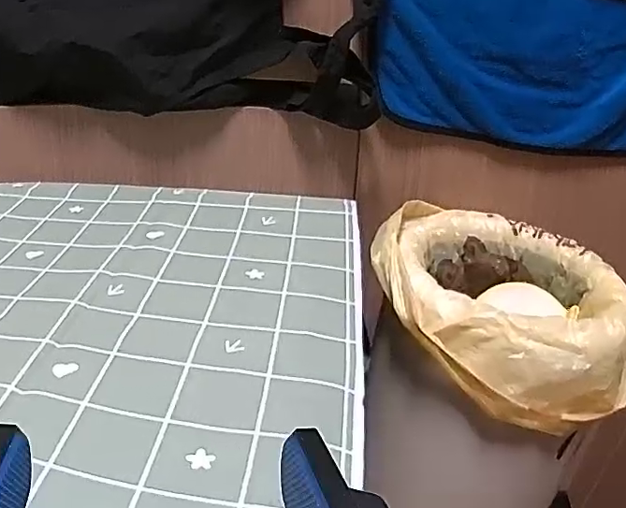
Going by depth from the camera, is the spot at pixel column 441, row 259 the nearer one relative to the spot at pixel column 305, row 392? (Y/N) N
How far is the spot at pixel column 394, row 297 from where the picture was taken? In mm, please. Number only. 442
What's the depth to the spot at pixel column 485, row 326? In mm, please. Number only. 404
Who's farther from the camera here, the spot at pixel column 298, row 292 or the spot at pixel column 146, row 51? spot at pixel column 146, row 51
